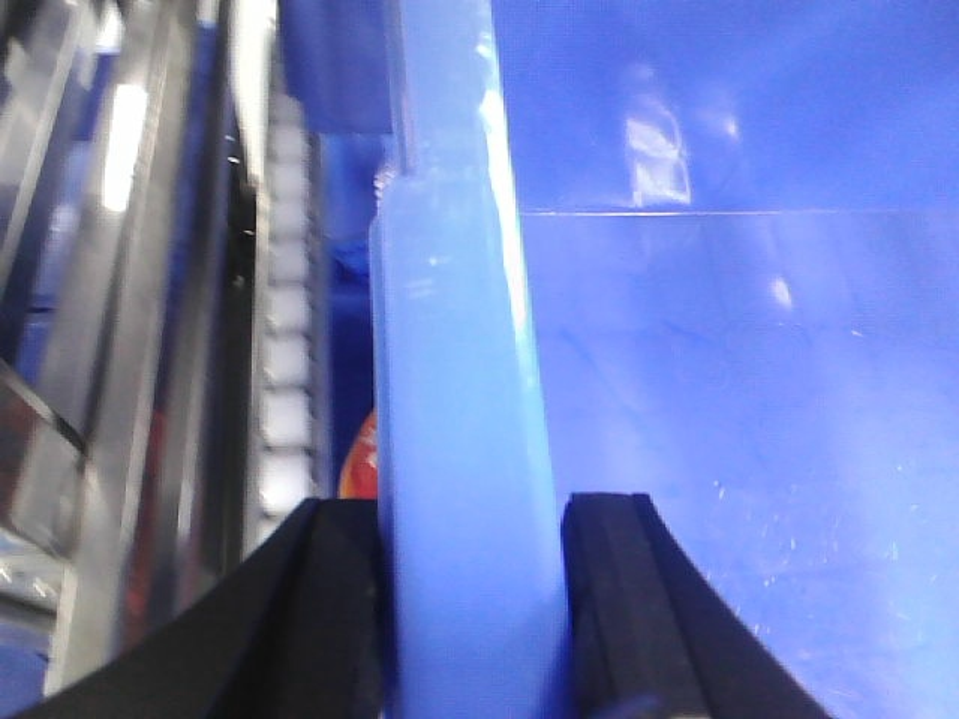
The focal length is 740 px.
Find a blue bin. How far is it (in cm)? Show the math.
Location: (451, 343)
Endpoints: (376, 365), (535, 354)
Size in the image = sqrt((535 - 376)^2 + (365 - 354)^2) = 159 px
True size ≈ 2.1 cm
Depth = focal length * true size / size in the image = 740 * 2.1 / 159 = 9.8 cm
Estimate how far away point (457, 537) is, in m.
0.090
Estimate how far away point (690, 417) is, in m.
0.297
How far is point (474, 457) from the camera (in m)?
0.092
